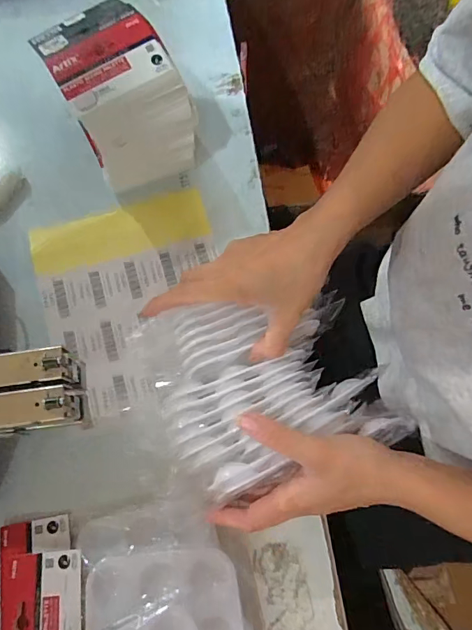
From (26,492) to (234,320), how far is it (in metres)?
0.256

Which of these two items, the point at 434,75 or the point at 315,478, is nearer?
the point at 315,478

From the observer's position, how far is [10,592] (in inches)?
12.06

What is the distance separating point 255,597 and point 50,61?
0.513 m

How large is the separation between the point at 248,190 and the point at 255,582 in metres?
0.399

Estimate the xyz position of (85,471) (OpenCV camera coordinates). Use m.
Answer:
(-0.149, 0.151, 0.366)

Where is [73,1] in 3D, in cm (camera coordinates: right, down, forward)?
(-24.0, -44.5, 56.7)

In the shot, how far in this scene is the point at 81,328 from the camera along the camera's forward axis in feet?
1.335

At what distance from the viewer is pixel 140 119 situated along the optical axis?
39.5 centimetres

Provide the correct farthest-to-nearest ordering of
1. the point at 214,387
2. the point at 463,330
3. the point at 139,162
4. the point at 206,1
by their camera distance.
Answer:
1. the point at 206,1
2. the point at 139,162
3. the point at 214,387
4. the point at 463,330

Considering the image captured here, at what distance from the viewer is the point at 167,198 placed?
1.519 feet

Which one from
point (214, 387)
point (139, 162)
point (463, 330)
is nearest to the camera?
point (463, 330)

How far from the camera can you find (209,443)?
30.7 centimetres

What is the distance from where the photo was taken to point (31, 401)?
27.3 centimetres

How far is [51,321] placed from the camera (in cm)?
40.5

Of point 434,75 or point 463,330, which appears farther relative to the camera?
point 434,75

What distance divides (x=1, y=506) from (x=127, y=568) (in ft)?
0.439

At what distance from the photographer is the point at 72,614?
0.983 ft

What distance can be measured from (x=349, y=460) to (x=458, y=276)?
0.136m

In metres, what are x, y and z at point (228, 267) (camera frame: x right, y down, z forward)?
(-0.012, -0.034, 0.314)

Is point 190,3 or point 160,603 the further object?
point 190,3

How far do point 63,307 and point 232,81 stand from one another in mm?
356

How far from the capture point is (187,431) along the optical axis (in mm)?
309
